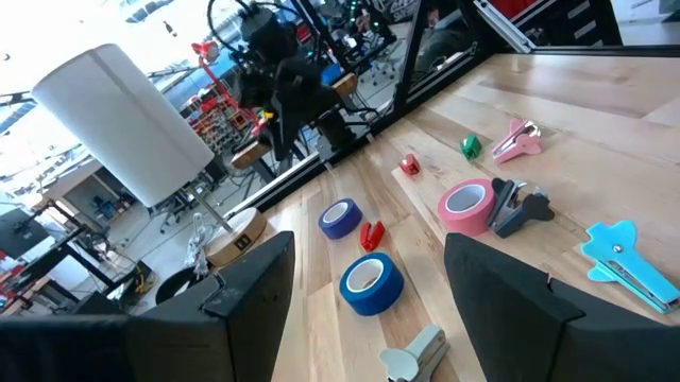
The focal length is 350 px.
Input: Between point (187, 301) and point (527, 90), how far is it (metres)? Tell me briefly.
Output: The segment joining point (527, 90) and point (187, 301) has a length of 0.566 m.
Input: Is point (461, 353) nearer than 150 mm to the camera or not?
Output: no
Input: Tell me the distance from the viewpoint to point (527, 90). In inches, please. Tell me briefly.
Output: Seen from the camera, point (527, 90) lies at a depth of 20.0 in.
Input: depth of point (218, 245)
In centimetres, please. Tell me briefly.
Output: Seen from the camera, point (218, 245) lies at a depth of 68.0 cm.
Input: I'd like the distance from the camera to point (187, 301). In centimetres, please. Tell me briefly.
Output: In this image, the depth of point (187, 301) is roughly 6.2 cm.
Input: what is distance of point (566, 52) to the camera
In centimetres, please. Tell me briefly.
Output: The z-distance from the camera to point (566, 52) is 53.1 cm.
